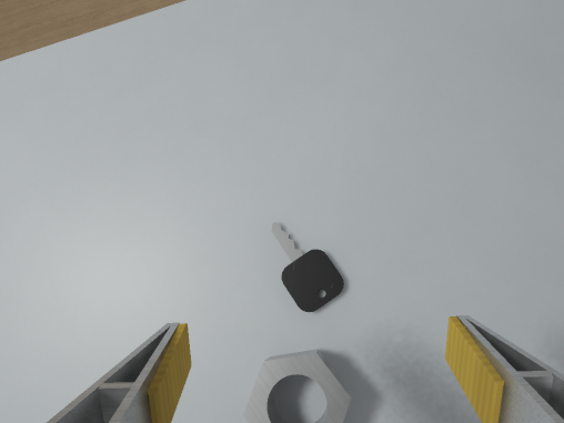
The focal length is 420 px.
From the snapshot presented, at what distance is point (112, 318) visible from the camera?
0.684ft

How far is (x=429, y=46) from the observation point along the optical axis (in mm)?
223

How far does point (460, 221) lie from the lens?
199mm

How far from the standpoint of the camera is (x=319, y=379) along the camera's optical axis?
0.171m

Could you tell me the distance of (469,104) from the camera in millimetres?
213

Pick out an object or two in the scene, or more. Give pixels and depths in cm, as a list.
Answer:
- key [308, 274]: 19.8 cm

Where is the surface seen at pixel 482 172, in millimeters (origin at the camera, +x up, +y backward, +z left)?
(19, -204, -98)

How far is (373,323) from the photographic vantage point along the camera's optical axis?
0.193m

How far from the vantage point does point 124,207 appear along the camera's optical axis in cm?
22.1

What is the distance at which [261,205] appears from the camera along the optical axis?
0.699 ft

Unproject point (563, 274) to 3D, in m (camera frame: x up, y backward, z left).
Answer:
(-0.029, -0.188, -0.129)
